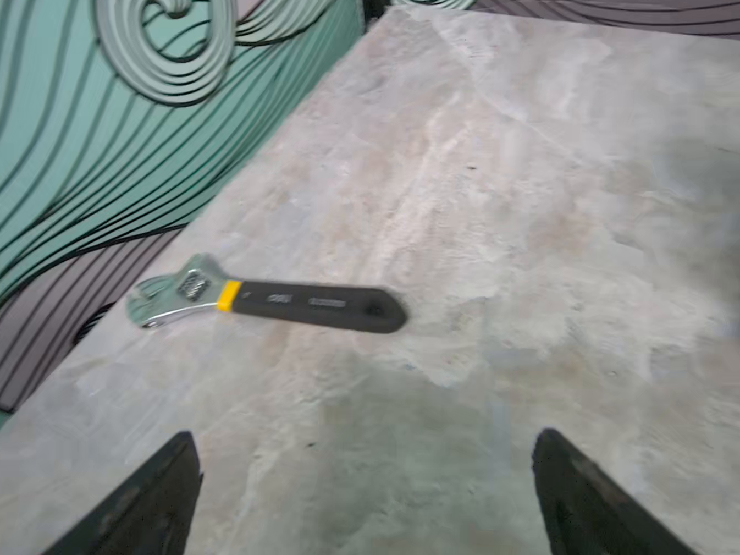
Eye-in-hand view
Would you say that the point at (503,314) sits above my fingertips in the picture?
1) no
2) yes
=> 2
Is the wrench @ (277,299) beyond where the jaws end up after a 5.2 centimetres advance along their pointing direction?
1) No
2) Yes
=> 2
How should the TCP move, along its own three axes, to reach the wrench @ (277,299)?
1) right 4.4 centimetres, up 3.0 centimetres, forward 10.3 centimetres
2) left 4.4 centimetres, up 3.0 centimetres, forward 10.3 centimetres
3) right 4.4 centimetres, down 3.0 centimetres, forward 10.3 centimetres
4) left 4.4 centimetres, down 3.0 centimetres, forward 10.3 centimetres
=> 4
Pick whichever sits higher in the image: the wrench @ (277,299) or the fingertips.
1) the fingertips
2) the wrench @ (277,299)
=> 2
